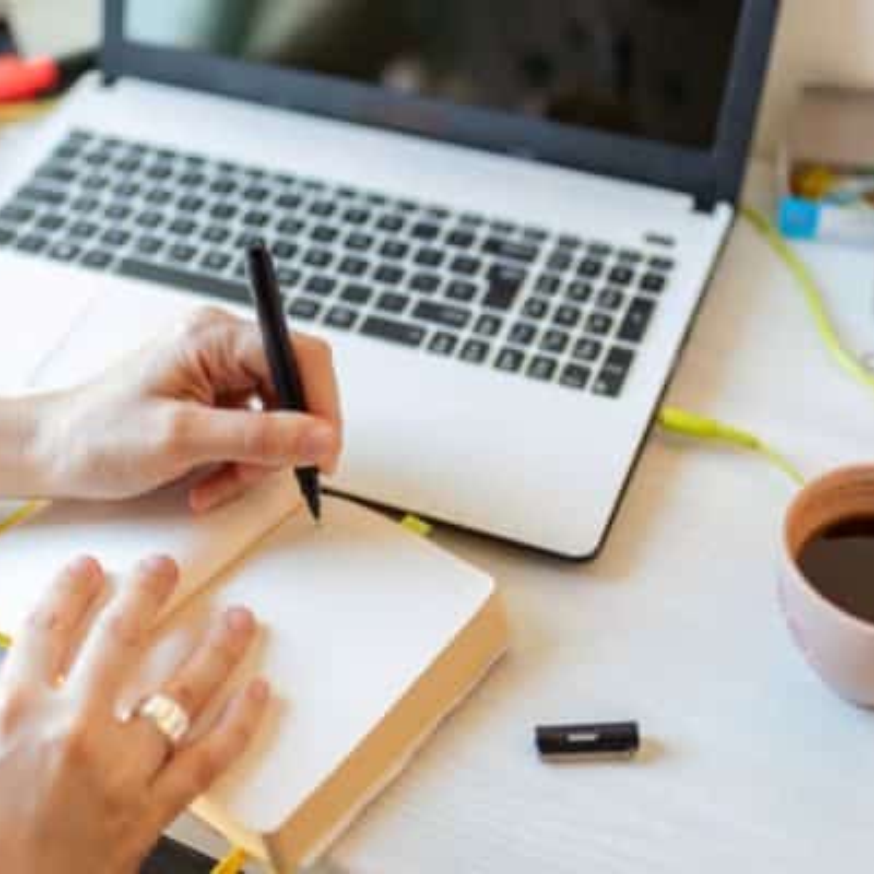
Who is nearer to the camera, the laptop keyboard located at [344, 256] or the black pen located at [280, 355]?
The black pen
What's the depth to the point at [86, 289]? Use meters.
1.118 m
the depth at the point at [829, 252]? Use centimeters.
114.4 cm
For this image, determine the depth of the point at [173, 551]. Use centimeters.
95.9 cm
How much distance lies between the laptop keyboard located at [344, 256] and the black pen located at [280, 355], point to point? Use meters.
0.175 m
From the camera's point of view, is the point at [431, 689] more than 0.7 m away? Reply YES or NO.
YES
